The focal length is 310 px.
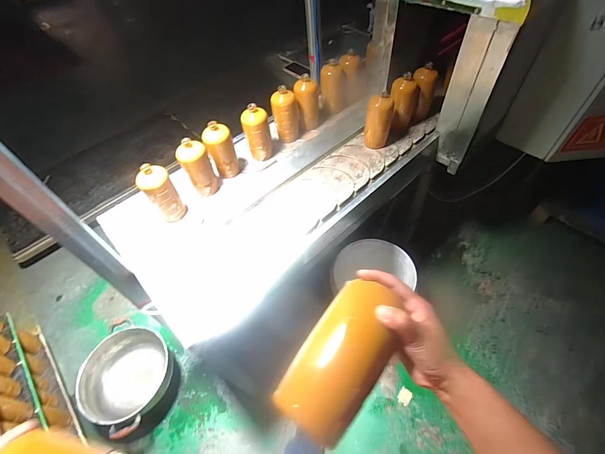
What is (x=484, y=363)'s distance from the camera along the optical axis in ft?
4.20

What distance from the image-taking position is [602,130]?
1036 mm

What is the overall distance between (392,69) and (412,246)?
0.77 metres

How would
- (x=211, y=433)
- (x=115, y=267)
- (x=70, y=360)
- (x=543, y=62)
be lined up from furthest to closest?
(x=70, y=360), (x=211, y=433), (x=543, y=62), (x=115, y=267)

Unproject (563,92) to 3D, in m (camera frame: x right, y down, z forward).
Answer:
(0.820, -0.421, 0.985)

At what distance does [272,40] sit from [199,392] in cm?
184.4

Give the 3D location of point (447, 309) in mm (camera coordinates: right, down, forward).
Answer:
(660, 377, 1427)

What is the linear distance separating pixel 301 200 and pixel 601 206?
1525 mm

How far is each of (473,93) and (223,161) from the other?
774 mm

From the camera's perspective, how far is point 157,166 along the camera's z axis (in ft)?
2.79

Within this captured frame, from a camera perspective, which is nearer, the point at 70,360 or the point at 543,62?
the point at 543,62

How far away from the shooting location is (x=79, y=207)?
1840mm

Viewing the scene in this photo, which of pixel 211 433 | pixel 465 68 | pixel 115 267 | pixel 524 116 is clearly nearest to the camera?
pixel 115 267

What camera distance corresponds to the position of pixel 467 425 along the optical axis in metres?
0.32

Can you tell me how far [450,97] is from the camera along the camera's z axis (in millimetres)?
966

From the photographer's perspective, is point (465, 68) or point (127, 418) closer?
point (465, 68)

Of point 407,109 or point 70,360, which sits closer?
point 407,109

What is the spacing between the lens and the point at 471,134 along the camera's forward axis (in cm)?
99.0

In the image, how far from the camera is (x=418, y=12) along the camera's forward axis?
3.289 feet

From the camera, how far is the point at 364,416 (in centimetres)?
119.6

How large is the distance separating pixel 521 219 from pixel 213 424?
1.82 meters

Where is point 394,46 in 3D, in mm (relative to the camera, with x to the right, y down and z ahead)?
(295, -578, 1002)

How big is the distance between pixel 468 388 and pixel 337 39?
6.187 ft
